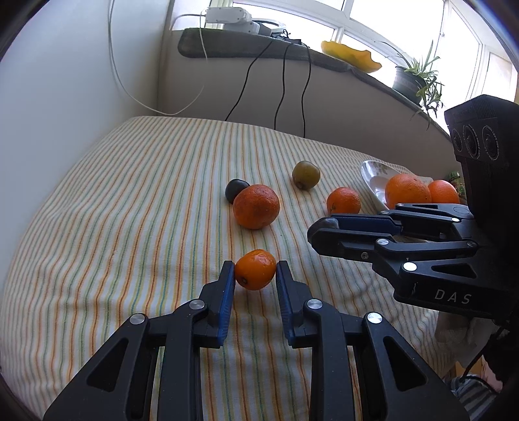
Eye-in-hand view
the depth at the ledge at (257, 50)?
33.8cm
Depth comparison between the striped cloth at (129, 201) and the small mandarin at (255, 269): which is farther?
The striped cloth
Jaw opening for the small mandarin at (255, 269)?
2.6cm
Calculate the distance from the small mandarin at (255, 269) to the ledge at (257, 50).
46.6cm
